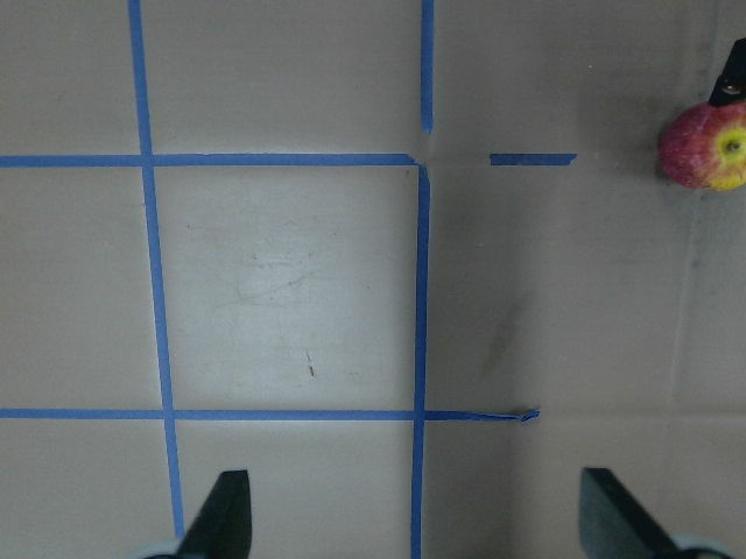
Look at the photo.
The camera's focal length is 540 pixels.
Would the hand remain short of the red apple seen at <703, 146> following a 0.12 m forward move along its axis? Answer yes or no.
yes

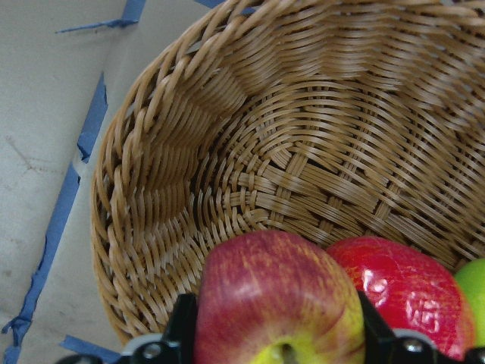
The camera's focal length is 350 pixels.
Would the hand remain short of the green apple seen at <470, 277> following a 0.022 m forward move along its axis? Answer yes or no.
yes

